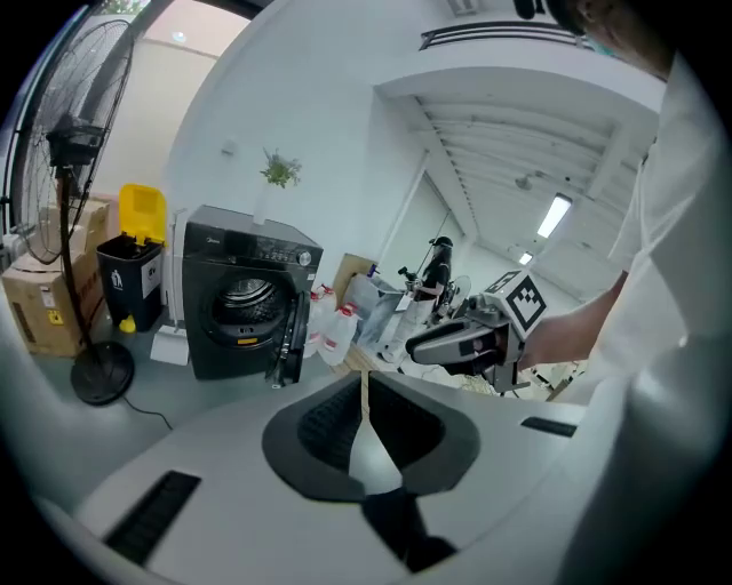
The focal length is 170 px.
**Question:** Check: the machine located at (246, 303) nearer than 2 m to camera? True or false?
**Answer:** True

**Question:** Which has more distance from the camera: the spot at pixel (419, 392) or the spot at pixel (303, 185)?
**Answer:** It's the spot at pixel (303, 185).

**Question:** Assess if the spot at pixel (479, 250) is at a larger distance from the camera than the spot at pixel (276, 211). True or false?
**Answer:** True

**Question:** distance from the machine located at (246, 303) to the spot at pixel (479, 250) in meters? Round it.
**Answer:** Around 6.1 m.

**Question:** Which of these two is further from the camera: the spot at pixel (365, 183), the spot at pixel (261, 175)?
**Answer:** The spot at pixel (365, 183), I'd say.

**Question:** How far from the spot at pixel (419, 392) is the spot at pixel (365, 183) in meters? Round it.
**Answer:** They're about 2.0 m apart.

